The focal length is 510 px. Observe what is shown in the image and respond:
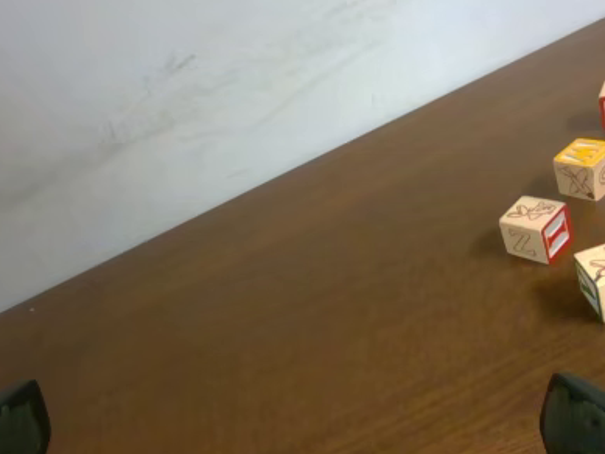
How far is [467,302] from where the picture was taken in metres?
0.34

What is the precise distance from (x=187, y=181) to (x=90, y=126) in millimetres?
129

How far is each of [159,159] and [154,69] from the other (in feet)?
0.36

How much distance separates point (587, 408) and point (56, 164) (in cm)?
63.6

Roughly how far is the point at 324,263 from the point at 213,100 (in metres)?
0.27

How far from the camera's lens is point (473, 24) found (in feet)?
1.94

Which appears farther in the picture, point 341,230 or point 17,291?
point 17,291

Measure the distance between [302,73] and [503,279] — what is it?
35.8 cm

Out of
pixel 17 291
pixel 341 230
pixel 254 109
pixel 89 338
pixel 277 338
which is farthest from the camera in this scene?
pixel 17 291

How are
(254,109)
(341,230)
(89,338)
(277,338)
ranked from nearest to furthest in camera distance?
(277,338) < (341,230) < (89,338) < (254,109)

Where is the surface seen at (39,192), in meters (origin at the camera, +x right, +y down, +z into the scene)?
(-0.326, -0.043, 0.620)

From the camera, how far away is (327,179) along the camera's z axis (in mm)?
578

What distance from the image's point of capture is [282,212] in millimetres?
562

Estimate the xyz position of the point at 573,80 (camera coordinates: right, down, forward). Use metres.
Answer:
(0.278, -0.151, 0.518)

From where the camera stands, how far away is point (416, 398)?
29.3 cm

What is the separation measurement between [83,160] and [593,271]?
1.807 feet

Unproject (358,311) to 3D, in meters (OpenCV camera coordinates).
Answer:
(0.041, 0.063, 0.376)

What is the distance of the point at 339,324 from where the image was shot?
0.37m

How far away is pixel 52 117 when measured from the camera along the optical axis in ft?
1.90

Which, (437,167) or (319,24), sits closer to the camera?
(437,167)

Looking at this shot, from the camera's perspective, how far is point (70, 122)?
1.922 feet

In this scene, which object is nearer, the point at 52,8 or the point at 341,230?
the point at 341,230

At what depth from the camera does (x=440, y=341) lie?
0.32 meters
